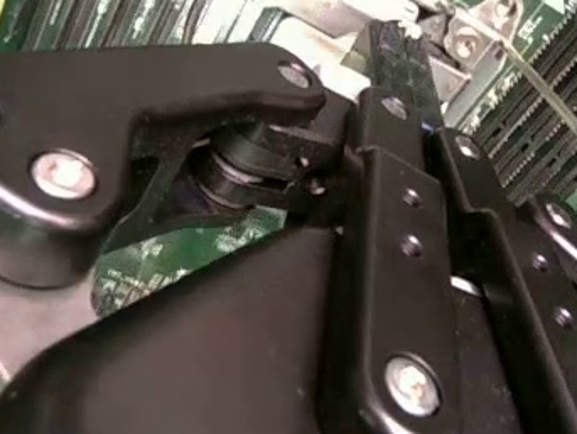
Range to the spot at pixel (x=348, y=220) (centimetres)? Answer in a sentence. In this image, the depth of the spot at pixel (x=348, y=220) is roughly 9 centimetres.
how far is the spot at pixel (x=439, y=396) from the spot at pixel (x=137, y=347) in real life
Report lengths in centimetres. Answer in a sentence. The spot at pixel (x=137, y=347) and the spot at pixel (x=439, y=396) are 3 centimetres apart.
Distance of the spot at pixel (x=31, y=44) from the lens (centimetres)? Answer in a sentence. Looking through the camera, the spot at pixel (x=31, y=44) is about 18 centimetres away.
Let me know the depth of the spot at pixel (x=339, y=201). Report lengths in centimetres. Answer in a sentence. From the viewpoint of this photo, the spot at pixel (x=339, y=201) is 10 centimetres away.
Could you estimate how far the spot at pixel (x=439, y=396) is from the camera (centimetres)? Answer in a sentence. The range from the camera to the spot at pixel (x=439, y=396) is 7 centimetres.
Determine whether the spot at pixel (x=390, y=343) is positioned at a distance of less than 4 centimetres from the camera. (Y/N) N
